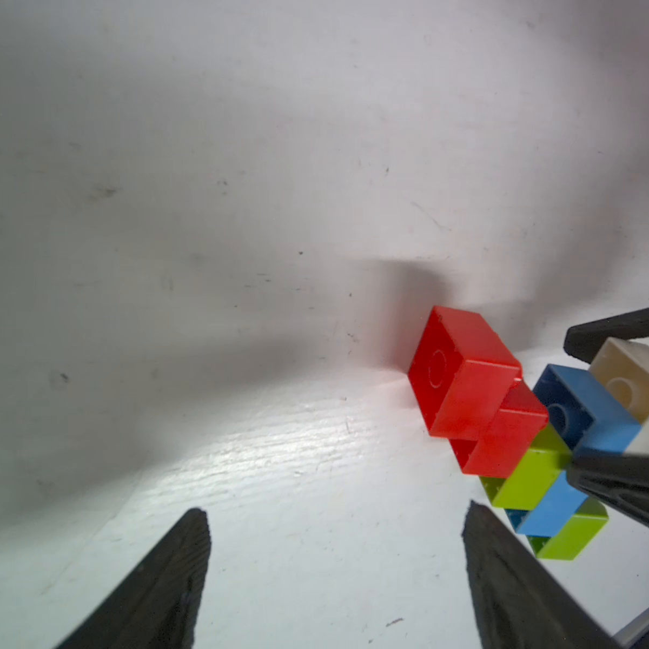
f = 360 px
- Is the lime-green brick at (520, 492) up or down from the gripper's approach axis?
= down
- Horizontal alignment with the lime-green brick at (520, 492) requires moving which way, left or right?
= right
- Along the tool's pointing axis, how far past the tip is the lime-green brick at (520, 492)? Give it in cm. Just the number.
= 2.8
